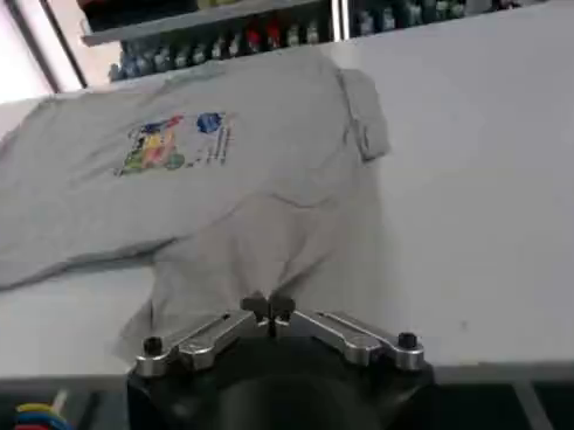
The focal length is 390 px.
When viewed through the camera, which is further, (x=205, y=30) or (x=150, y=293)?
(x=205, y=30)

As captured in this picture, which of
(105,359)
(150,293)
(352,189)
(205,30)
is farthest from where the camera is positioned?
(205,30)

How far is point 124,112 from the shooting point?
0.60 metres

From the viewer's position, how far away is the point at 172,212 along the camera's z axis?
38.7 cm

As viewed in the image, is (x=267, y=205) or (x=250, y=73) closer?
(x=267, y=205)

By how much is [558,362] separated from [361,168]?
9.05 inches

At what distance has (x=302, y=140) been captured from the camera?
17.77 inches

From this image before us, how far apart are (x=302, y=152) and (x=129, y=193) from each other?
0.20 metres

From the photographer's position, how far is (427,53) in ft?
1.93

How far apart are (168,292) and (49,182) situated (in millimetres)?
300

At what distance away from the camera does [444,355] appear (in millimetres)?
245

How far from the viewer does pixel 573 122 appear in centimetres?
40.9

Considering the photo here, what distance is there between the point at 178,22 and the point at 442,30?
101.5 cm

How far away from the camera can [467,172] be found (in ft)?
1.23

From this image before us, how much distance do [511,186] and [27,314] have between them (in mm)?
438

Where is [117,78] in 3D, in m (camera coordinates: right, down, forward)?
(-0.676, -0.542, 1.499)

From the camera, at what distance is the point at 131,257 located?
0.35m

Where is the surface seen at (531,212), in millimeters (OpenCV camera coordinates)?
(197, -2, 326)

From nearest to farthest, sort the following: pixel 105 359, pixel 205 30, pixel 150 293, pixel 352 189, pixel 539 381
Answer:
1. pixel 539 381
2. pixel 105 359
3. pixel 150 293
4. pixel 352 189
5. pixel 205 30

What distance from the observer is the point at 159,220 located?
0.38m

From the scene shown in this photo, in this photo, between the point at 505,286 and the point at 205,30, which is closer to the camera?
the point at 505,286

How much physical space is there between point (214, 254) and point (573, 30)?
59.3 centimetres

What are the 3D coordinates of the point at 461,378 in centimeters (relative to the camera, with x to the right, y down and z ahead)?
(10.6, 9.9, 24.1)
